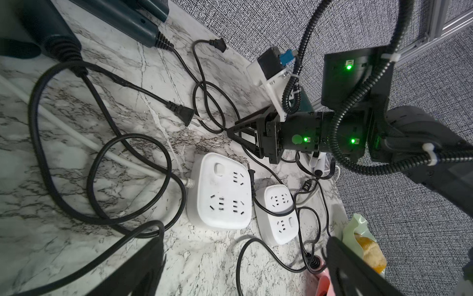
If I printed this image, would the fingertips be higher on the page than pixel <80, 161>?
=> no
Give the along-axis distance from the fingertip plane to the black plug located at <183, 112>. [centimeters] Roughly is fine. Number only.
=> 18
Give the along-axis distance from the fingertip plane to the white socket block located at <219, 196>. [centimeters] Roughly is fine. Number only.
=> 11
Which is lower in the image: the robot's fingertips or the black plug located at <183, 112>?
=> the robot's fingertips
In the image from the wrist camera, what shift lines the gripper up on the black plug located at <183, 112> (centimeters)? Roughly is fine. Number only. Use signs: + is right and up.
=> (-9, 2)
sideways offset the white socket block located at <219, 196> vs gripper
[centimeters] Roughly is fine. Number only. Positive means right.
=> -3
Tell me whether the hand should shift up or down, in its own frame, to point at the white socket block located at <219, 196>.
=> down
